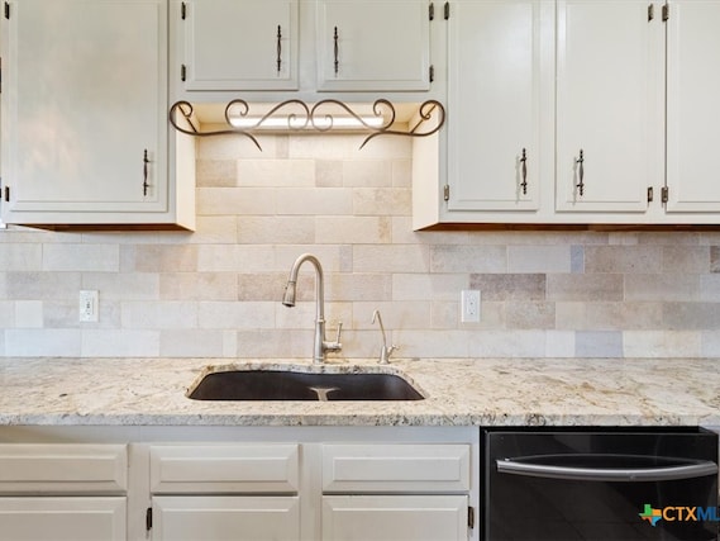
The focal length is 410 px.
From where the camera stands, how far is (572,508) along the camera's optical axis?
1.07 metres

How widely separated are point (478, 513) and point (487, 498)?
0.06 m

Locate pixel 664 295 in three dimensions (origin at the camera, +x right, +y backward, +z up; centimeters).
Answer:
(126, -177, -10)

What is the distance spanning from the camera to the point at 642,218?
4.73 feet

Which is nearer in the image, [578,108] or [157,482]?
[157,482]

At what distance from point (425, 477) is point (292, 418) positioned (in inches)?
14.9

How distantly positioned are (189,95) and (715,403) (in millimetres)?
1811

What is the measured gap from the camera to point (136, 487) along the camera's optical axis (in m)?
1.05

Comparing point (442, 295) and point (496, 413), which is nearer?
point (496, 413)

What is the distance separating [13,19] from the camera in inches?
51.5

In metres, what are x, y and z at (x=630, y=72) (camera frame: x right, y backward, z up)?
(0.90, -1.41, 0.66)

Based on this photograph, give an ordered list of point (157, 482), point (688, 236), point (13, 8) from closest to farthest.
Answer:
point (157, 482)
point (13, 8)
point (688, 236)

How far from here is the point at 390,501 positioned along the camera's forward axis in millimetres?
1076

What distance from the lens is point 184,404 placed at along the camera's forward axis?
1.09 m

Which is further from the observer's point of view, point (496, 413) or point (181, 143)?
point (181, 143)

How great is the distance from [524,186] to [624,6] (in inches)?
27.0

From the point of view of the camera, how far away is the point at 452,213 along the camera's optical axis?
4.58 ft

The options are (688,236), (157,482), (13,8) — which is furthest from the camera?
(688,236)

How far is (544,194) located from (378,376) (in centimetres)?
87

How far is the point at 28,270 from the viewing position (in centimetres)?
162

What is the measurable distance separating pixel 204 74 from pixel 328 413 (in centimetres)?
114

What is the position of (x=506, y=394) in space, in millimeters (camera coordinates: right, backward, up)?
(428, -1225, -363)

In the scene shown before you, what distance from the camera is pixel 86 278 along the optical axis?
163 centimetres
